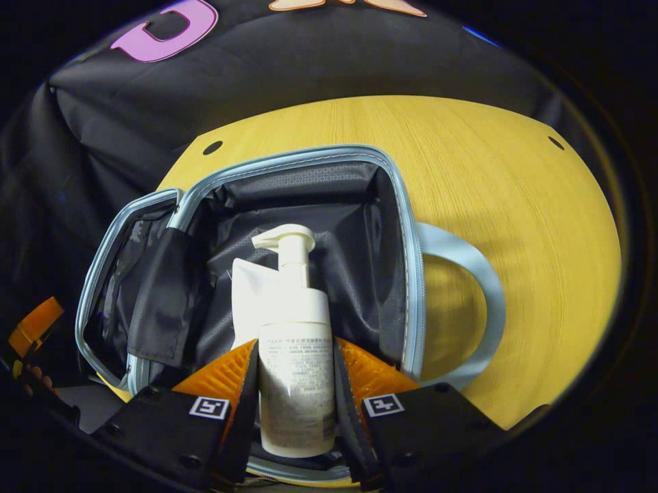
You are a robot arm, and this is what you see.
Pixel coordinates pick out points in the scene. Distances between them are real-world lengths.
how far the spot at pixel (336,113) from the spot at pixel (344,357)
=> 50.5 cm or so.
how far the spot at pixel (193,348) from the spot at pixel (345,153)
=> 27.8 cm or so.
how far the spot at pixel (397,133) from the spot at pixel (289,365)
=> 39.7 cm or so.
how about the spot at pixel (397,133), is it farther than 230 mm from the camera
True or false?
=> True
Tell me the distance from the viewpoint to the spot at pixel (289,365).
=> The spot at pixel (289,365) sits about 10.2 cm away.
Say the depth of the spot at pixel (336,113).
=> I'd estimate 40.7 cm.
